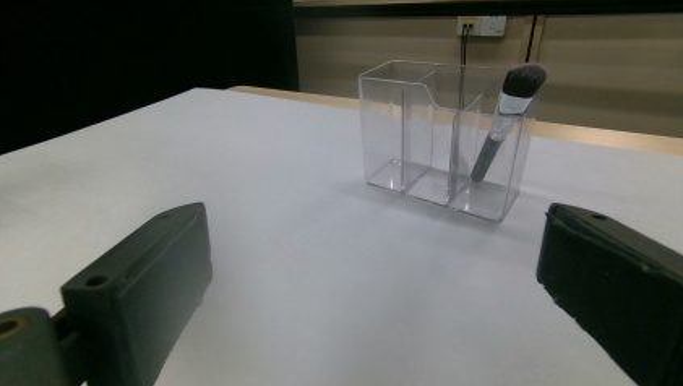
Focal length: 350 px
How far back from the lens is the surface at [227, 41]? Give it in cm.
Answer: ~118.4 cm.
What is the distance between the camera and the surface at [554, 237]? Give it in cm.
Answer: ~8.0 cm.
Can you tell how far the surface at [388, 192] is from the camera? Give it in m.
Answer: ~0.320 m.
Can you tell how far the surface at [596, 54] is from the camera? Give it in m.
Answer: ~1.195 m.
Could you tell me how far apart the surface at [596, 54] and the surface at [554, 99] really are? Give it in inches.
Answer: ~7.5 in.
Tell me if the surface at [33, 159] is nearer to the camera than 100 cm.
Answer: Yes.
